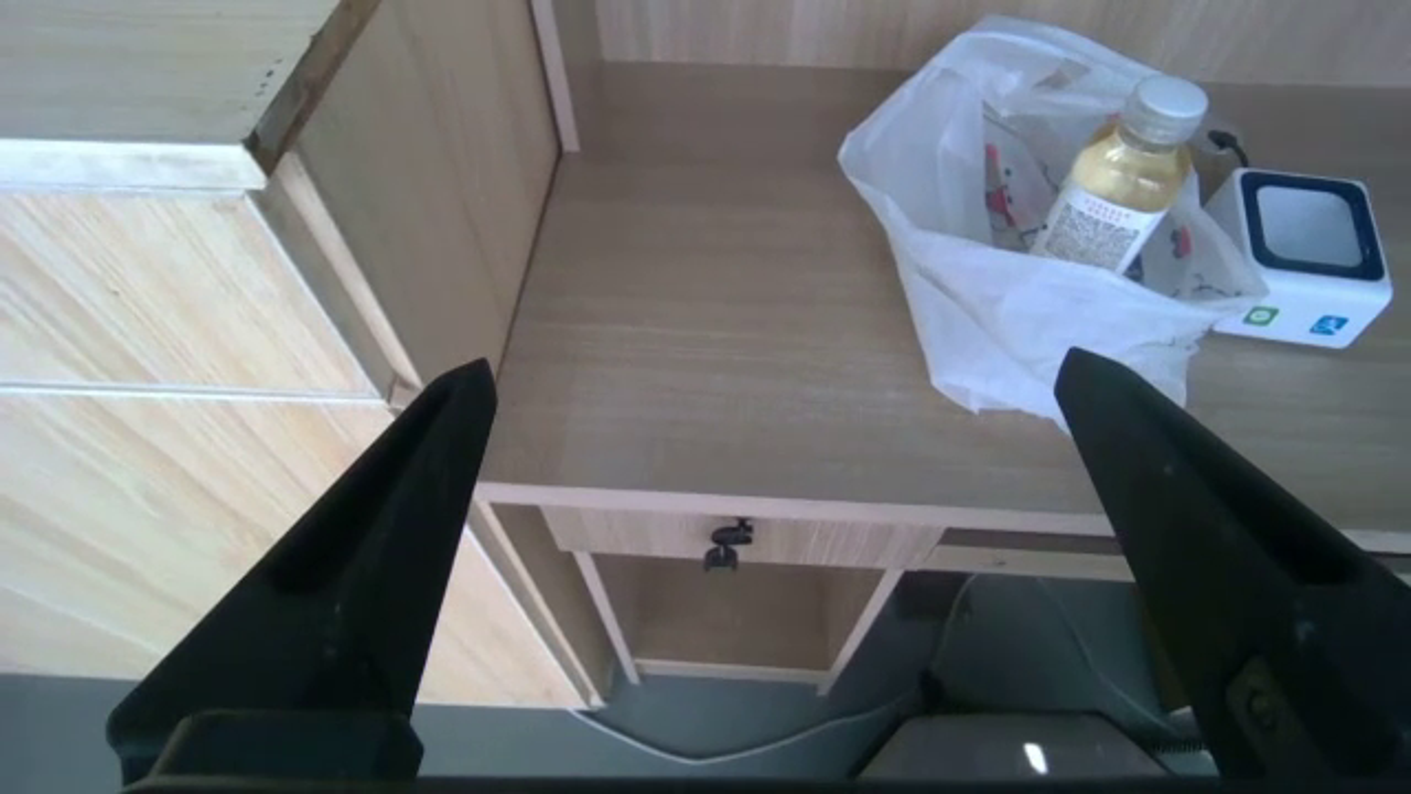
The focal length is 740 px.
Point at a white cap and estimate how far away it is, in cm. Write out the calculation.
Position in the image: (1169, 102)
Endpoints: (1132, 93), (1197, 125)
Apparent span = sqrt((1197 - 1132)**2 + (125 - 93)**2) = 72 px
True span ~ 3.7 cm
Distance from the camera = focal length * true span / apparent span = 740 * 3.7 / 72 = 38.0 cm
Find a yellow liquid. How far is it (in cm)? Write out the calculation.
Position in the image: (1129, 175)
Endpoints: (1082, 152), (1180, 186)
Apparent span = sqrt((1180 - 1082)**2 + (186 - 152)**2) = 104 px
True span ~ 5.5 cm
Distance from the camera = focal length * true span / apparent span = 740 * 5.5 / 104 = 39.1 cm
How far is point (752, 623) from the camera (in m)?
0.98
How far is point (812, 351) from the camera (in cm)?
50.9
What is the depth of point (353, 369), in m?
0.34
